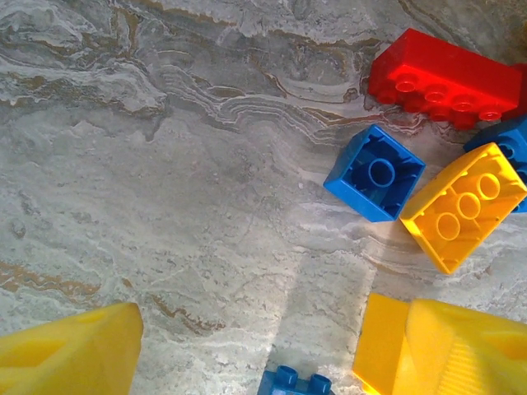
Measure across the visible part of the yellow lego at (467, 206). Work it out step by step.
Physical size ≈ 3.6 cm
Opposite edges: (439, 174), (490, 232)
Size in the image = sqrt((490 - 439)^2 + (232 - 174)^2) = 77 px
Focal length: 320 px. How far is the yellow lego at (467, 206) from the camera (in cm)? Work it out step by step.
Depth = focal length * physical size / size in the image = 320 * 3.6 / 77 = 15.0 cm
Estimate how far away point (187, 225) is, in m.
0.143
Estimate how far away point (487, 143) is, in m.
0.160
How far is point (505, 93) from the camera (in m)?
0.152
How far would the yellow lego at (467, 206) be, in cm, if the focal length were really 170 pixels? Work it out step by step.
Depth = focal length * physical size / size in the image = 170 * 3.6 / 77 = 7.9 cm
